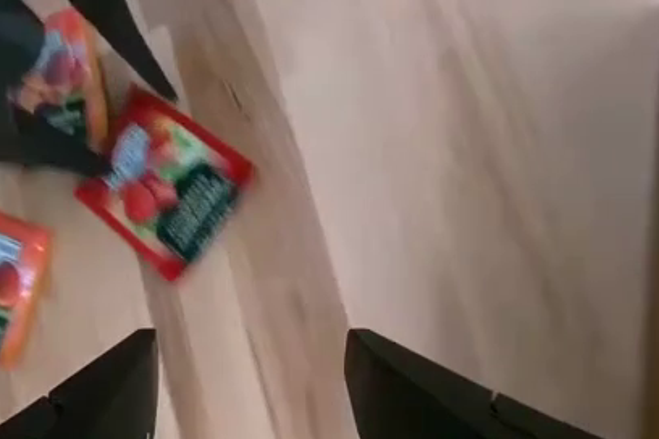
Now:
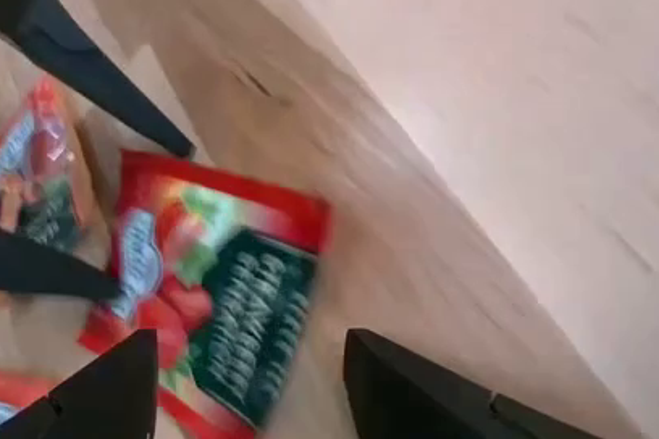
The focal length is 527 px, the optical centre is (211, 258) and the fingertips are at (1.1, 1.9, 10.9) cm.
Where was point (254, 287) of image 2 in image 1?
[204, 194]
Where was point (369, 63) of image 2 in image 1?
[300, 120]
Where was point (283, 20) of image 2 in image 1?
[260, 64]
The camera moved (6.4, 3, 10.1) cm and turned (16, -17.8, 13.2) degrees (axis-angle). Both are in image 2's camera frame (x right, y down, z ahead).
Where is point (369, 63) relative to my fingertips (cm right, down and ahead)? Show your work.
In image 1: (300, 120)
Lens distortion: small
With the camera's turn undone = (300, 120) rotated by (-16, 17.8, -13.2) degrees = (455, 227)
Shift in y = 227 − 63 = 164 px
Pixels from centre = 227 − 258 = -31 px
Depth = (focal length × move down − pixels from centre × move ahead) ÷ shift = (527 × 3 − (-31) × 10.1) ÷ 164 = (1581 − (-313.1)) ÷ 164 = 1894.1 ÷ 164 = 11.5 cm
Right of the camera = (x − centre x) × depth ÷ focal length = (369 − 211) × 11.5 ÷ 527 = 3.4 cm
Down from the camera = (y − centre y) × depth ÷ focal length = (63 − 258) × 11.5 ÷ 527 = -4.3 cm
From the fingertips = (right, down, depth) − fingertips = (3.4, -4.3, 11.5) − (1.1, 1.9, 10.9) = (2.3, -6.2, 0.6) cm
Between the fingers? no
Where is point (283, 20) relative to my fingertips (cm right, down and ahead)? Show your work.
In image 1: (260, 64)
Lens distortion: small
With the camera's turn undone = (260, 64) rotated by (-16, 17.8, -13.2) degrees = (396, 187)
Shift in y = 187 − 20 = 167 px
Pixels from centre = 187 − 258 = -71 px
Depth = (focal length × move down − pixels from centre × move ahead) ÷ shift = (527 × 3 − (-71) × 10.1) ÷ 167 = (1581 − (-717.1)) ÷ 167 = 2298.1 ÷ 167 = 13.8 cm
Right of the camera = (x − centre x) × depth ÷ focal length = (283 − 211) × 13.8 ÷ 527 = 1.9 cm
Down from the camera = (y − centre y) × depth ÷ focal length = (20 − 258) × 13.8 ÷ 527 = -6.2 cm
From the fingertips = (right, down, depth) − fingertips = (1.9, -6.2, 13.8) − (1.1, 1.9, 10.9) = (0.8, -8.1, 2.9) cm
Between the fingers? no
